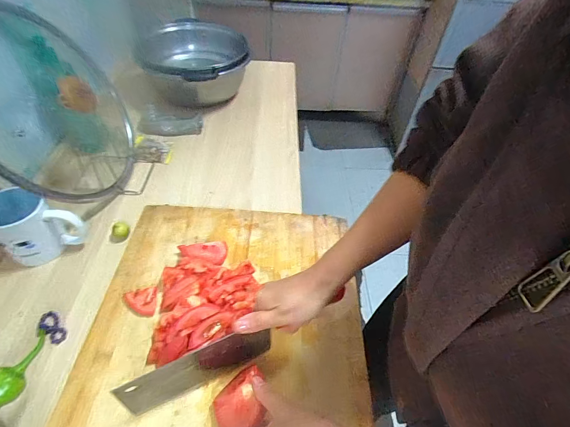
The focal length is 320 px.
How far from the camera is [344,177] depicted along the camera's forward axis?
1815 mm

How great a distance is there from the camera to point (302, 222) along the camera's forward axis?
0.569 metres

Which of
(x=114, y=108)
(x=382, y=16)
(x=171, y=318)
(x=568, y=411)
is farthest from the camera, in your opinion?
(x=382, y=16)

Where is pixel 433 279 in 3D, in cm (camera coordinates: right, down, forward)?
(7.2, 3.2, 15.5)

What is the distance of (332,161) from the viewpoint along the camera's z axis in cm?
186.6

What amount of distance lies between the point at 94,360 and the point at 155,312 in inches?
3.41

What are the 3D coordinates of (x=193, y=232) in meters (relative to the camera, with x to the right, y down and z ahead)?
(-0.153, 0.031, 0.536)

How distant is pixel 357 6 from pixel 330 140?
725 millimetres

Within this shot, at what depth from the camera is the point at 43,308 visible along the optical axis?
18.07 inches

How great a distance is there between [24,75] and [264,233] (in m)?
0.517

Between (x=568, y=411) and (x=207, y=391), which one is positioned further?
(x=207, y=391)

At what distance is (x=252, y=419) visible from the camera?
0.333 m

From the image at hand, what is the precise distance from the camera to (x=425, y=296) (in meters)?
0.160

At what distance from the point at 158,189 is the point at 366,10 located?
1.503 metres

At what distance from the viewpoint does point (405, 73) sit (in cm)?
194.7

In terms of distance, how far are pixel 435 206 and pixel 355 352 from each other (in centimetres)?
29.3

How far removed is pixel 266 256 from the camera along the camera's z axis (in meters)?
0.517

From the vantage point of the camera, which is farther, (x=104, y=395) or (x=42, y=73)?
(x=42, y=73)

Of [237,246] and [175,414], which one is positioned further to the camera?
[237,246]

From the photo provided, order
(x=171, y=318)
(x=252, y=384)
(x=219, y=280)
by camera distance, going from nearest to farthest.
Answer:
(x=252, y=384) < (x=171, y=318) < (x=219, y=280)

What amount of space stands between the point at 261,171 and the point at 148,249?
0.290m

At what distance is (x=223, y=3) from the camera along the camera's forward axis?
146.4 cm

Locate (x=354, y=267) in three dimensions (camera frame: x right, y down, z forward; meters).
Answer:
(0.073, 0.057, 0.337)
